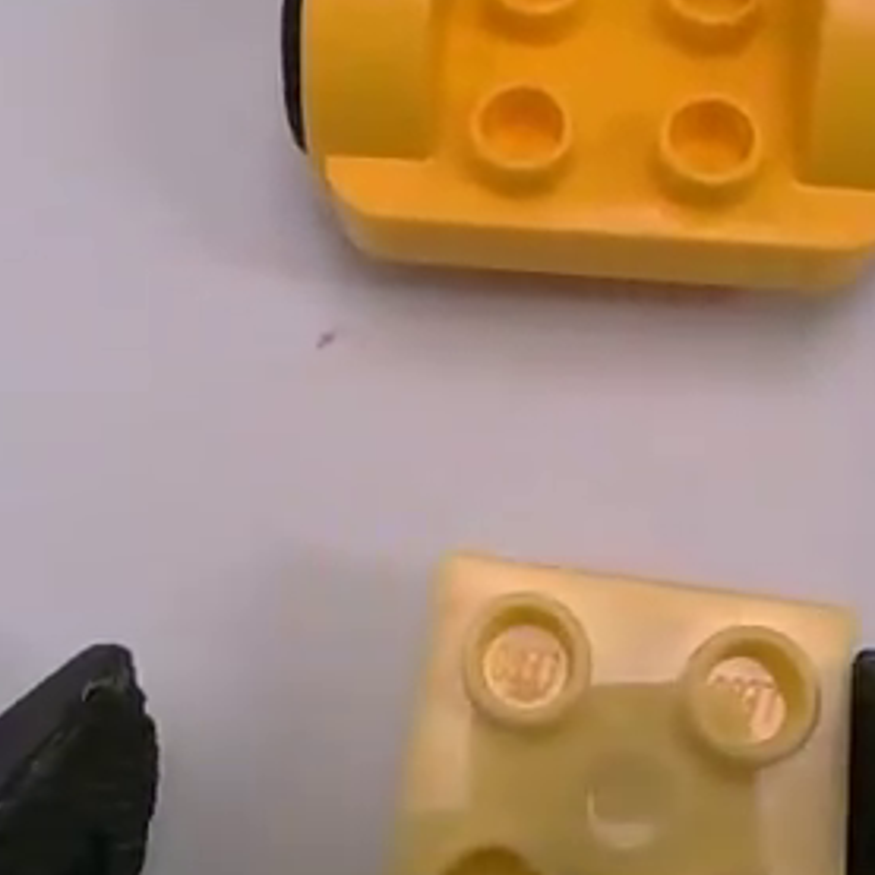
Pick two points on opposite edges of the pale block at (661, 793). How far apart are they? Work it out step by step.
True size ≈ 3.2 cm
Endpoints: (403, 785), (848, 799)
Apparent size = √((848 − 403)² + (799 − 785)²) = 445 px
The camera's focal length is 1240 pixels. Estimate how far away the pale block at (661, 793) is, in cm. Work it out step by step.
Depth = focal length × true size ÷ apparent size = 1240 × 3.2 ÷ 445 = 8.9 cm
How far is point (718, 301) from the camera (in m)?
0.126
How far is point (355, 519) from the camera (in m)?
0.119
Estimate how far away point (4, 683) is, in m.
0.114
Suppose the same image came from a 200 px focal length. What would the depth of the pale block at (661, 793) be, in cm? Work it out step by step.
Depth = focal length × true size ÷ apparent size = 200 × 3.2 ÷ 445 = 1.4 cm
